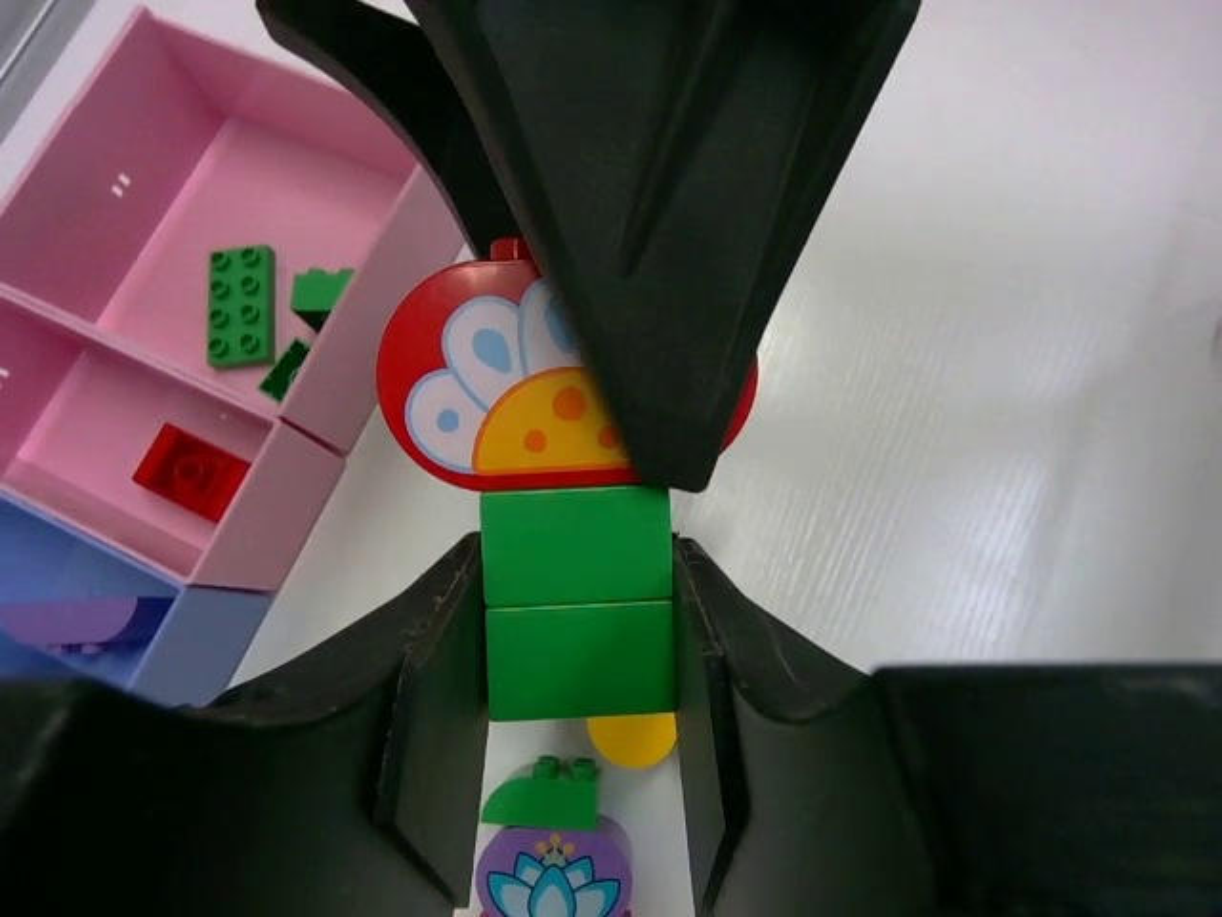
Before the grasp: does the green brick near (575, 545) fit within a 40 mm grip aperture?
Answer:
yes
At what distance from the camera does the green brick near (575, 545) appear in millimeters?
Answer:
about 126 mm
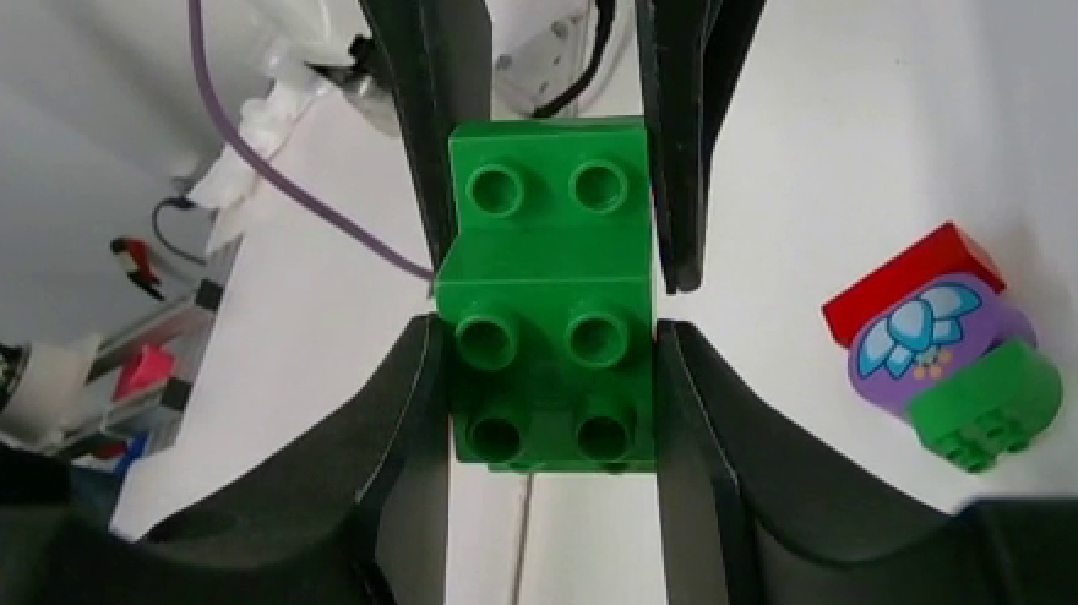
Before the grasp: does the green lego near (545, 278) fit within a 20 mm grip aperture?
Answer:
no
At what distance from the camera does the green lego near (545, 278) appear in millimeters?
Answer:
about 139 mm
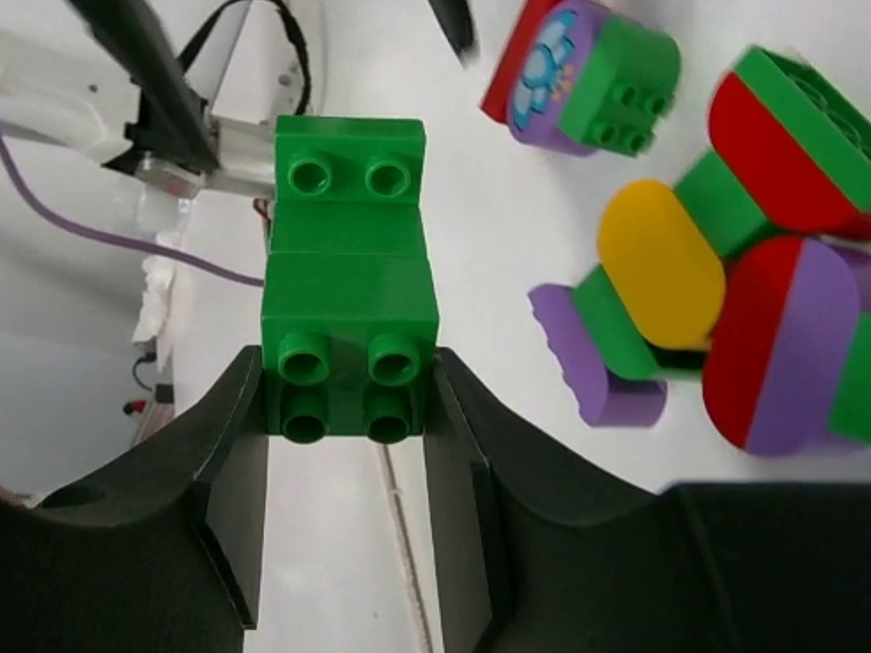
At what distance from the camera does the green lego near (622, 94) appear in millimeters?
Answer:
about 263 mm
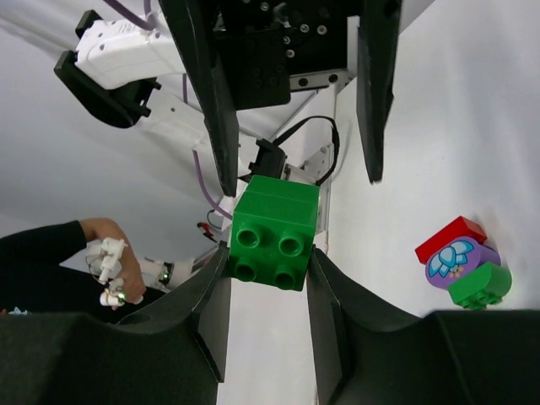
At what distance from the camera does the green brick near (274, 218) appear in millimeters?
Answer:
about 123 mm
